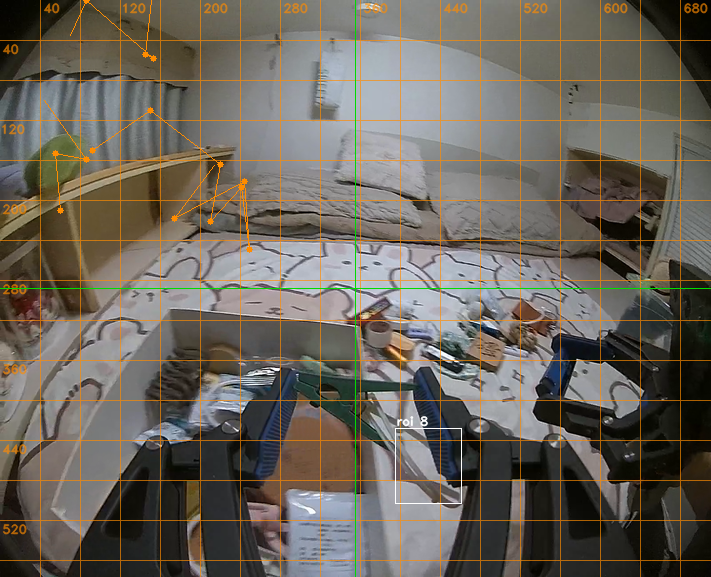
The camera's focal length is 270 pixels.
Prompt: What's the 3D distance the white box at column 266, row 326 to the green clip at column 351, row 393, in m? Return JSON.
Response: {"answer_m": 0.249}

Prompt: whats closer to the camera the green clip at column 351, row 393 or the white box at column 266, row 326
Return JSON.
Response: {"answer": "green clip"}

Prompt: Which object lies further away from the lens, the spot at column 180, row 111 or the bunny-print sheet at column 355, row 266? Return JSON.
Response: {"answer": "spot at column 180, row 111"}

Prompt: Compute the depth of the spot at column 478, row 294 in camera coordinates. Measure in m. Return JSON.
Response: {"answer_m": 0.588}

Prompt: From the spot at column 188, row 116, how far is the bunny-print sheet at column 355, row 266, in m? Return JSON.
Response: {"answer_m": 1.234}

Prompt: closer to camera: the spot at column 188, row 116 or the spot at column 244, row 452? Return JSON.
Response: {"answer": "spot at column 244, row 452"}

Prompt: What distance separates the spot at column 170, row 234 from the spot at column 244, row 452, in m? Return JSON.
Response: {"answer_m": 0.989}

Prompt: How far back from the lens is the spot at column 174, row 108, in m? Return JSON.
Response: {"answer_m": 0.854}

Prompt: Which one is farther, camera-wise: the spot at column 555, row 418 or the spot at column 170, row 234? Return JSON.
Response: {"answer": "spot at column 170, row 234"}

